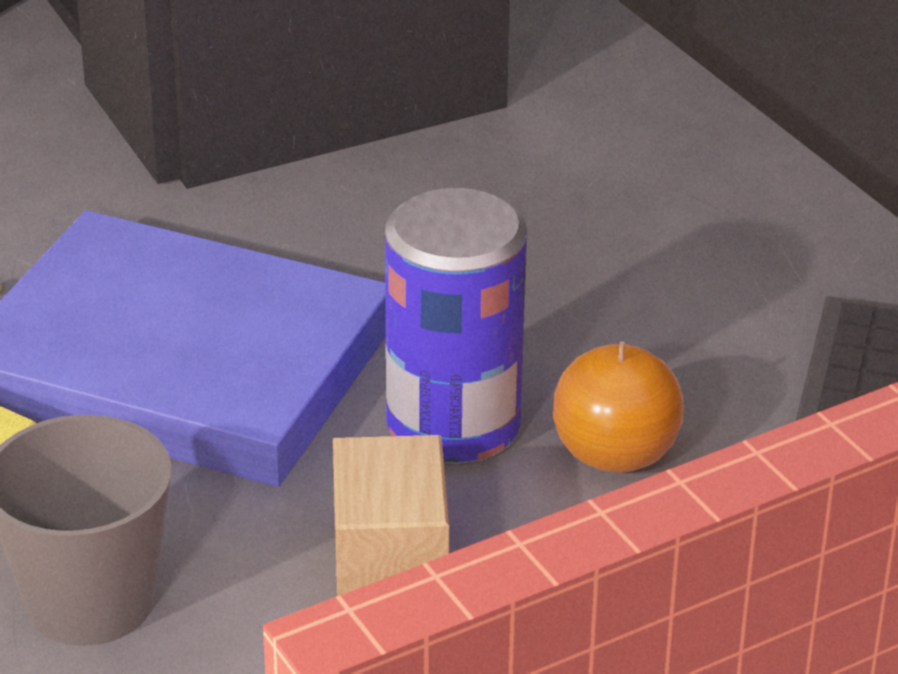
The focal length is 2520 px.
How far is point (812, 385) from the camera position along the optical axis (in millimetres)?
1250

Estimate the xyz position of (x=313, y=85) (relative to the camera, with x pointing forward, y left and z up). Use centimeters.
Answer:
(141.2, 7.6, 14.1)

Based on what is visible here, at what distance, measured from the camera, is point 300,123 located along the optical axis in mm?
1423

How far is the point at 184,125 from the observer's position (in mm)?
1388

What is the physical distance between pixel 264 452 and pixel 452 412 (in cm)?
9.1

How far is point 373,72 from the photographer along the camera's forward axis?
1426 millimetres

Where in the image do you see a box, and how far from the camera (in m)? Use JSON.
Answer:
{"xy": [187, 343], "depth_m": 1.252}

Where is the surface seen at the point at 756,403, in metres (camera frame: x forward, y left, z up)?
(1.260, -0.154, -0.033)

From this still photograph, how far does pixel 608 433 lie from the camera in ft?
3.875

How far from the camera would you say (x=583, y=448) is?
1.192 metres

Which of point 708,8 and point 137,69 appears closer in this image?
point 137,69

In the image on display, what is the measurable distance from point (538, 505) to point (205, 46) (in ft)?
1.116

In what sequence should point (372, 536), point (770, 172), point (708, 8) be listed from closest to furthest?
1. point (372, 536)
2. point (770, 172)
3. point (708, 8)

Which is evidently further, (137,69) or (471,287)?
(137,69)

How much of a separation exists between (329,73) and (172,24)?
0.102 m

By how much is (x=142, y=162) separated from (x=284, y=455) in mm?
289

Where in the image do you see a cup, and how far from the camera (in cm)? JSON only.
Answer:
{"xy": [77, 494], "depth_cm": 114.2}

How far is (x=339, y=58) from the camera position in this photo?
1410mm

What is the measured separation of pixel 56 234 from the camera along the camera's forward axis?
1375 mm
